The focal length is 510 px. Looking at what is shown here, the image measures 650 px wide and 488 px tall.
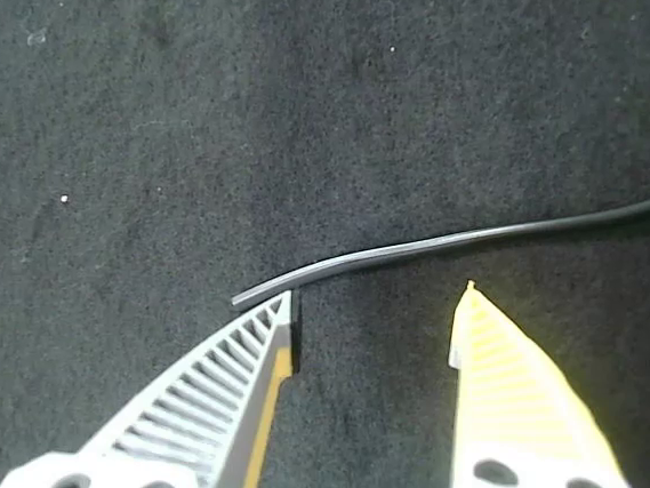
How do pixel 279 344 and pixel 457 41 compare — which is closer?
pixel 279 344

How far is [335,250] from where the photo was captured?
0.181 m

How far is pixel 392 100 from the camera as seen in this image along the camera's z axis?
6.95 inches

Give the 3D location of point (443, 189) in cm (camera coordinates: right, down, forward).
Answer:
(3.9, -1.8, 16.8)

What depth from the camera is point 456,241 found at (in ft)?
0.537

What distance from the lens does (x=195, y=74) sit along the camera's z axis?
0.694 ft

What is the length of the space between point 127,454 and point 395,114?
0.433 ft

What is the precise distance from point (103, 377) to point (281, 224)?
0.343ft

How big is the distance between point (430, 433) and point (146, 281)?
12.6 centimetres

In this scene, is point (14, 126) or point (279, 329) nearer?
point (279, 329)

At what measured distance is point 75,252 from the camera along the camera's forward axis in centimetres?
23.3

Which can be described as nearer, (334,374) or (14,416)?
(334,374)

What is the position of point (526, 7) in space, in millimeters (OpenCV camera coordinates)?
(63, -75, 161)

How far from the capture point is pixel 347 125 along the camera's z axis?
0.600 feet

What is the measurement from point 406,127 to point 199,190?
0.284 feet

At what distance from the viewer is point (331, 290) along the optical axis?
18.1 centimetres

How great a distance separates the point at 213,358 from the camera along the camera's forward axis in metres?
0.110

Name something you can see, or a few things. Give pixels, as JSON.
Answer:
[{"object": "thin black cable", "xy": [460, 238]}]
